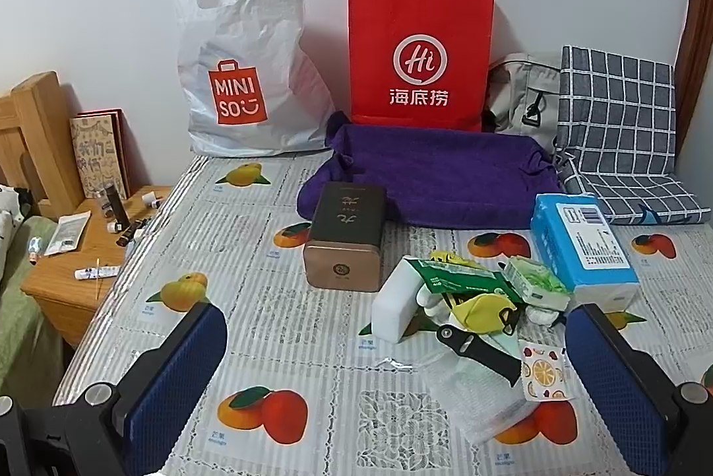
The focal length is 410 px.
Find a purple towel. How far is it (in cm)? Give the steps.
Position in the image: (449, 180)
Edge pixels: (322, 165), (558, 182)
Size in pixels = sqrt((558 - 322)**2 + (182 - 165)**2) = 237 px
True size ~ 34.8 cm
Depth = focal length * true size / size in pixels = 410 * 34.8 / 237 = 60.2 cm
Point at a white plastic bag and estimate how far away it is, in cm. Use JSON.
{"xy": [258, 96], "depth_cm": 56.3}
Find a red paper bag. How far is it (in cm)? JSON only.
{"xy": [420, 40], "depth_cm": 60.4}
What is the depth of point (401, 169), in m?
0.635
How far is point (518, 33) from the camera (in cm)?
71.1
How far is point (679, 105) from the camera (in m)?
0.748
